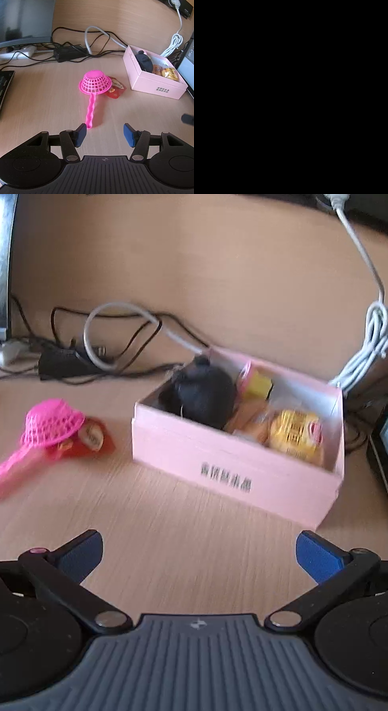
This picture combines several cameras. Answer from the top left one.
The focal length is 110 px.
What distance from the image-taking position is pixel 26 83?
0.250 meters

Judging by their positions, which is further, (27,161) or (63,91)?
(63,91)

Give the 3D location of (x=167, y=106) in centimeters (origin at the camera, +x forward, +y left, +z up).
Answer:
(28.0, -20.9, -2.8)

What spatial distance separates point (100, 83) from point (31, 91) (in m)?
0.167

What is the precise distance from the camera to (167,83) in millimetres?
277

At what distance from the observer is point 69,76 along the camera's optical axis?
0.295 meters

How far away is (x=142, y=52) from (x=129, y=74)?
87 millimetres

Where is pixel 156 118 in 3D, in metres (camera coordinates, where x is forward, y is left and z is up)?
(0.240, -0.145, -0.053)

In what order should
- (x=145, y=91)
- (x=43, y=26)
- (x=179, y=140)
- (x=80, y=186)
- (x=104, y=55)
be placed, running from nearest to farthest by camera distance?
(x=80, y=186) < (x=179, y=140) < (x=43, y=26) < (x=145, y=91) < (x=104, y=55)

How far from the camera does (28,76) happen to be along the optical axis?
0.268 meters

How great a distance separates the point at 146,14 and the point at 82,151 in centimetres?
49.4

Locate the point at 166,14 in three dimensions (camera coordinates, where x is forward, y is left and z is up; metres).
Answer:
(0.299, -0.289, 0.358)

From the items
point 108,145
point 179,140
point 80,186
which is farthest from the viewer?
point 108,145

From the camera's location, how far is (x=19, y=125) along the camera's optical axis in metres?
0.172

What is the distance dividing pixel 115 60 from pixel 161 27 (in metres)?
0.267

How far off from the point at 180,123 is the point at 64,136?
30.4 centimetres

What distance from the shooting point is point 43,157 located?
56mm

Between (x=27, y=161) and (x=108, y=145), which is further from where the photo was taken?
(x=108, y=145)

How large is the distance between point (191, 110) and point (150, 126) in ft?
0.763

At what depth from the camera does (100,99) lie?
25.5cm

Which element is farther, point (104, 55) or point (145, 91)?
point (104, 55)

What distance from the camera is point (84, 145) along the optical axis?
175 mm

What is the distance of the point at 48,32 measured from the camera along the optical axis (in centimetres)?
22.3
